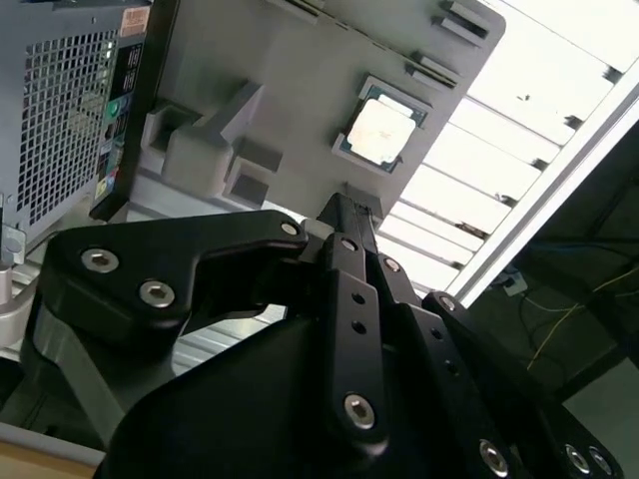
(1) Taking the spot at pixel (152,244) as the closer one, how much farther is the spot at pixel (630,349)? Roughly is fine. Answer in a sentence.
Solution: From the viewpoint, the spot at pixel (630,349) is farther than the spot at pixel (152,244) by approximately 1171 mm.
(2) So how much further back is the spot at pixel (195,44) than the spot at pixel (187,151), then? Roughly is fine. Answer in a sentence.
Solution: Taking the spot at pixel (187,151) as the reference, the spot at pixel (195,44) is farther away by 101 mm.
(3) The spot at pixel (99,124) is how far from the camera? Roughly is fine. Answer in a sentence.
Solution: The spot at pixel (99,124) has a depth from the camera of 269 mm.
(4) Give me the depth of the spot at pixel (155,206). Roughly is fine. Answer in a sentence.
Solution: The spot at pixel (155,206) lies at roughly 371 mm from the camera.
